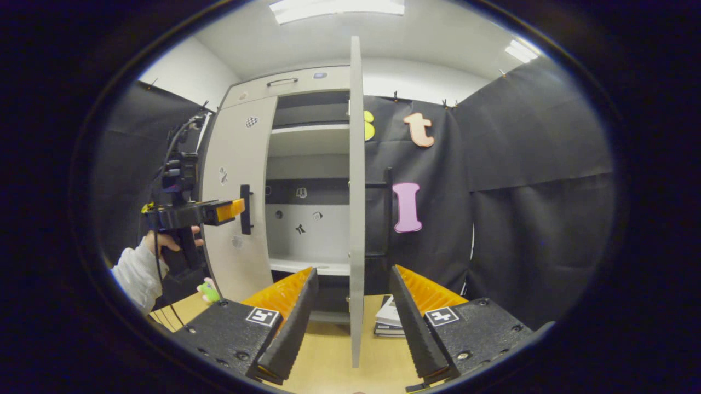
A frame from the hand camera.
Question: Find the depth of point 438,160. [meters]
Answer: I'd estimate 0.969 meters.

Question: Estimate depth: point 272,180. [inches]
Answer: I'd estimate 28.5 inches.

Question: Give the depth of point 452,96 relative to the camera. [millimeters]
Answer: It's about 991 millimeters away.

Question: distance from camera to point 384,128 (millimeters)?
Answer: Close to 1002 millimeters.

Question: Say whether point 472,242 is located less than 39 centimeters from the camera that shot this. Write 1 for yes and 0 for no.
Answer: 0

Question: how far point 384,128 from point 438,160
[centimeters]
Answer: ~40.7 centimeters

